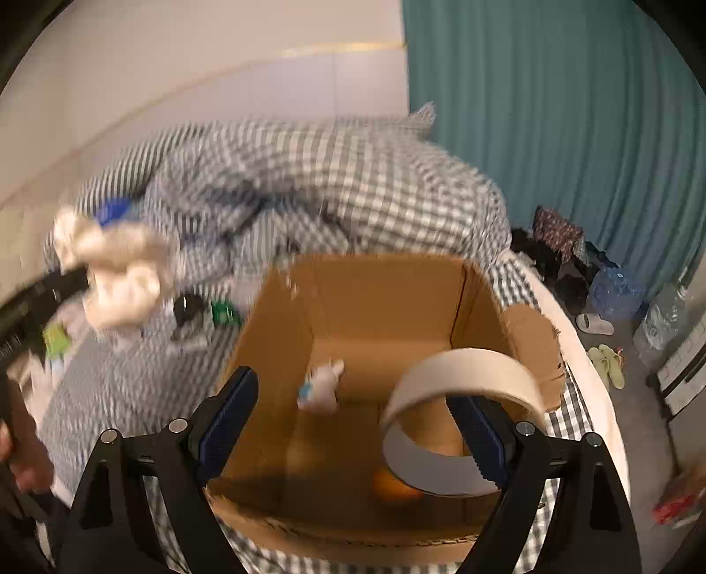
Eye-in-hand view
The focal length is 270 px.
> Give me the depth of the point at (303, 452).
11.3 in
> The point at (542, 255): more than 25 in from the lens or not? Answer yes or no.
yes
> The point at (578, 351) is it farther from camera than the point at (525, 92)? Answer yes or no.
no
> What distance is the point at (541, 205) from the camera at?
57.0 in
